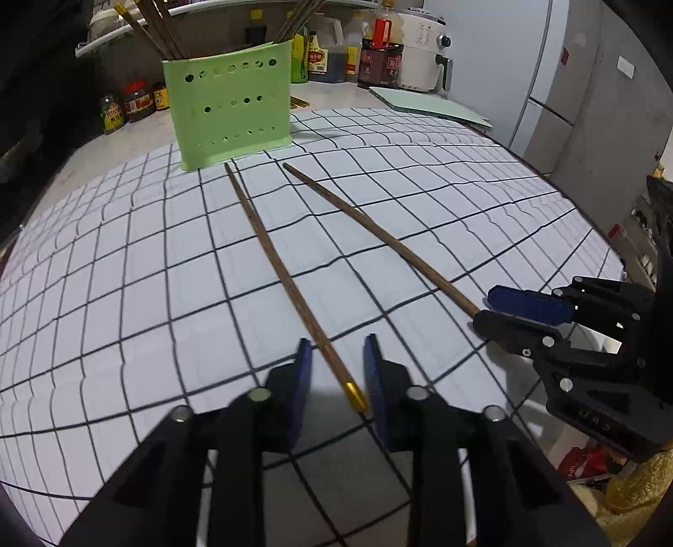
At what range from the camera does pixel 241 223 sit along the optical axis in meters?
0.183

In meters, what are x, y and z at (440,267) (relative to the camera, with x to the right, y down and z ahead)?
(0.073, -0.011, 0.172)

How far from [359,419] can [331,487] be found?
36 millimetres

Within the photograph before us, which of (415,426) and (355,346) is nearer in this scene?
(415,426)

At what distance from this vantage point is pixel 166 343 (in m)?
0.122

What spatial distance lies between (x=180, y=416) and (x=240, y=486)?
31 mm

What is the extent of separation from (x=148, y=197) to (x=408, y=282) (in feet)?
0.831

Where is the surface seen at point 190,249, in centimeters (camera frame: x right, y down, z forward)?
(-10.5, -2.4, 16.5)

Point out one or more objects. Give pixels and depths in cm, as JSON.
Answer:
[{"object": "green utensil holder", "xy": [229, 105], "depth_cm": 20.4}, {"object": "checkered cloth", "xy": [125, 261], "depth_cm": 15.4}]

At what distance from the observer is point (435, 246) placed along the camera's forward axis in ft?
0.603

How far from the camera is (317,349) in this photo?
0.427 ft

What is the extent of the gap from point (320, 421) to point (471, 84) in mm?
942

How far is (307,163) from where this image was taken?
241mm

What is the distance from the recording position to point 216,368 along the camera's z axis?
0.118m

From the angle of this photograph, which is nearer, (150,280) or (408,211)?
(150,280)

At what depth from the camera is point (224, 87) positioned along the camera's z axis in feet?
0.608

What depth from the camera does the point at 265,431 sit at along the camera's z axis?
6.2cm

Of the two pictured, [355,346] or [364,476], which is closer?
[364,476]
